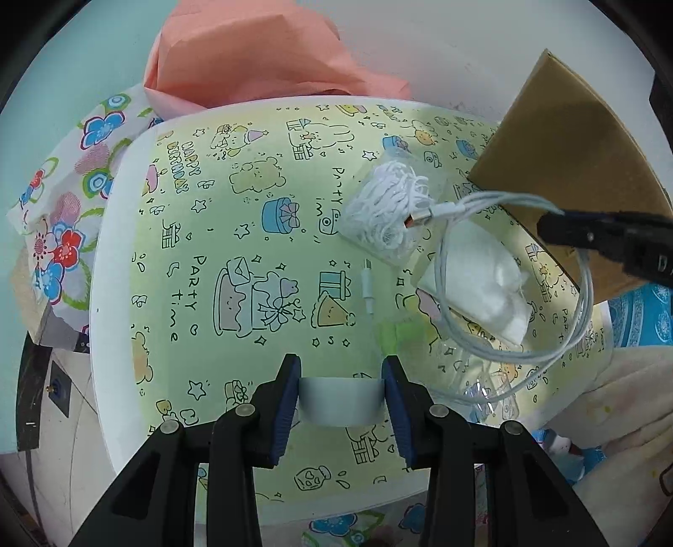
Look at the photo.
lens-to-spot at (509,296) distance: 15.9 cm
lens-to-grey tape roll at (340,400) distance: 10.2 cm
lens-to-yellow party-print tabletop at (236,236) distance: 16.9 cm
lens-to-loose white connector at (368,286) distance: 17.4 cm
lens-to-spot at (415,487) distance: 13.5 cm
